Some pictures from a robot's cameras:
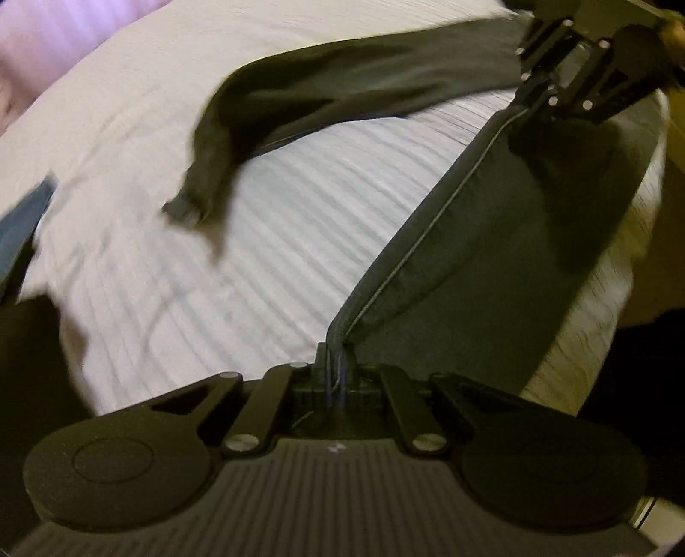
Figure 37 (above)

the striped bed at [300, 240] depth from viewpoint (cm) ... 28.6
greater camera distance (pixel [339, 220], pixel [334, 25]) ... pixel [334, 25]
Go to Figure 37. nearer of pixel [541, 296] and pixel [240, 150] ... pixel [541, 296]
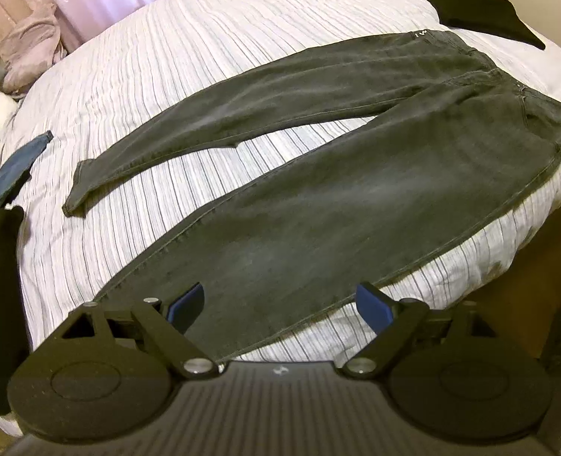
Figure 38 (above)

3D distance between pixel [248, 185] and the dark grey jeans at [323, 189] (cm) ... 9.6
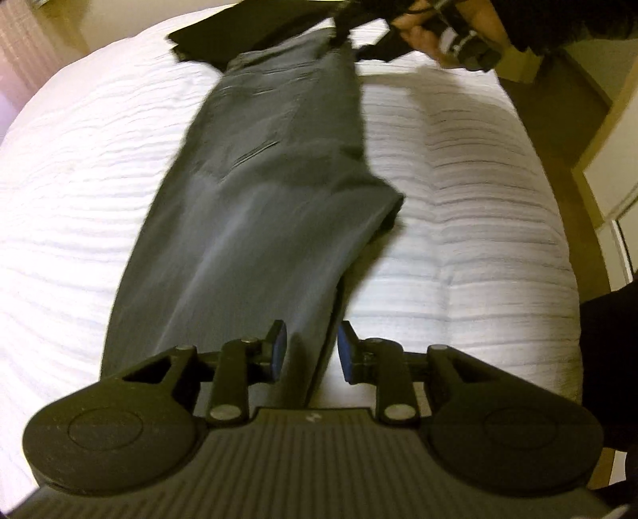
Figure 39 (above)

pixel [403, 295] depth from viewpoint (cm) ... 21.6
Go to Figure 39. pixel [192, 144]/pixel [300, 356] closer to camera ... pixel [300, 356]
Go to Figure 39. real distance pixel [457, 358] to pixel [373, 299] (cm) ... 12.9
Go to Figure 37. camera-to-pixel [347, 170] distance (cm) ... 30.9
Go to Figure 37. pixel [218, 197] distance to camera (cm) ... 31.2
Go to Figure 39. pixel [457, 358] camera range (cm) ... 8.6
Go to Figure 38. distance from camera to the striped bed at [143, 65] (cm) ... 57.4
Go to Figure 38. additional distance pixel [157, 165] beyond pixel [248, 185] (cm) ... 5.9
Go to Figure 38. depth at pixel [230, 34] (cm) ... 54.8
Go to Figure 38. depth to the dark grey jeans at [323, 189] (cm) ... 32.8
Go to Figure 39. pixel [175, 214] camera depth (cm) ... 24.0
